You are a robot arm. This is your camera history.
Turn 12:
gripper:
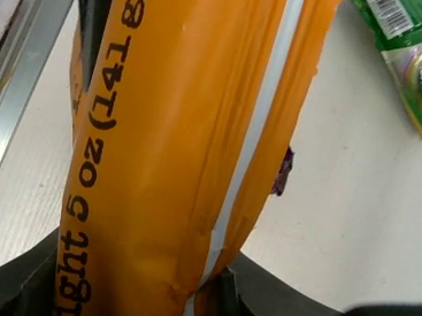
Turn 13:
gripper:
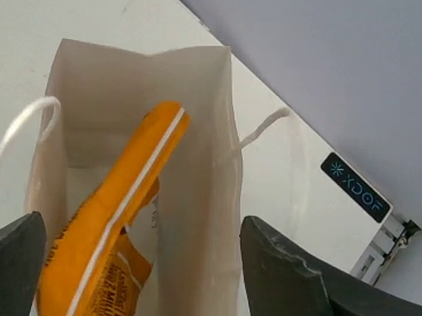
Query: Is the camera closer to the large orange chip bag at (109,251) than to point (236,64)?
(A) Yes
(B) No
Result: (A) Yes
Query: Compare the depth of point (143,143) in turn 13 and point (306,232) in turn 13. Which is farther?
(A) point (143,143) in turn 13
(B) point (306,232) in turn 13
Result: (B) point (306,232) in turn 13
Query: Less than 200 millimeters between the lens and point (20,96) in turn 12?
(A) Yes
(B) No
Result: (B) No
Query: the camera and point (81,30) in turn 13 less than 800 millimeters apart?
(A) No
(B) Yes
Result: (B) Yes
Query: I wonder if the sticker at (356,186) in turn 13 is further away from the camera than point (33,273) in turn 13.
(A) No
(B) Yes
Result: (B) Yes
